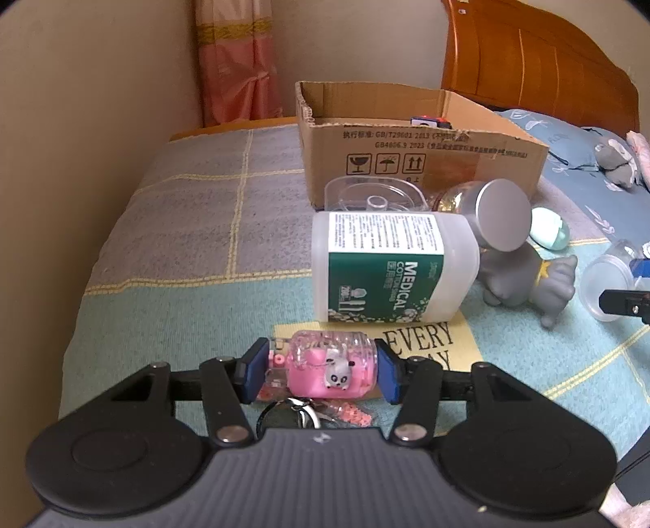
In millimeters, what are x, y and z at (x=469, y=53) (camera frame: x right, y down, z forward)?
(558, -835, 823)

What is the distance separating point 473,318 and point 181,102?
761 millimetres

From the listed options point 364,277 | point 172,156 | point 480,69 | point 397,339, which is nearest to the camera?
point 364,277

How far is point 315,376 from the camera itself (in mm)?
126

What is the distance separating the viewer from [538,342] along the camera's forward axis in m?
0.163

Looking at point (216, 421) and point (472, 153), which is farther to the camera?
point (472, 153)

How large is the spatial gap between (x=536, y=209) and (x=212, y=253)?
0.306 metres

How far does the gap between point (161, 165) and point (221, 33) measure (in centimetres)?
57.7

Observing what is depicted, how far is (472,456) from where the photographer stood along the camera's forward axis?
48 millimetres

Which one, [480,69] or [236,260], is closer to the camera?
[236,260]

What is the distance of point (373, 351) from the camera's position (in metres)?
0.131

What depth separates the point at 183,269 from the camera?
204 mm

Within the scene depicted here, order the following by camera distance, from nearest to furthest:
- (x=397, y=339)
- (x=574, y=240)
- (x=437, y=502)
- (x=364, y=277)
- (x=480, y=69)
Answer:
(x=437, y=502), (x=364, y=277), (x=397, y=339), (x=574, y=240), (x=480, y=69)

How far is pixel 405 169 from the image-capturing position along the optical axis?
234mm

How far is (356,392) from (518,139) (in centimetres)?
26.2

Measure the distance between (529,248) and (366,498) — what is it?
0.187 m

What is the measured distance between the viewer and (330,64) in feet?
3.221

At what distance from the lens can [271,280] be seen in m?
0.201

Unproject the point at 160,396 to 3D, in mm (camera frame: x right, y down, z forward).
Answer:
(-46, 35, 72)

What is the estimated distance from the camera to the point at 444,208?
17.6cm

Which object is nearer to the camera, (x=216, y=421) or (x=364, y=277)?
(x=216, y=421)

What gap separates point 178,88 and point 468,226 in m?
0.735

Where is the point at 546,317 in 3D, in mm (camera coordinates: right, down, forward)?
(152, 30, 163)
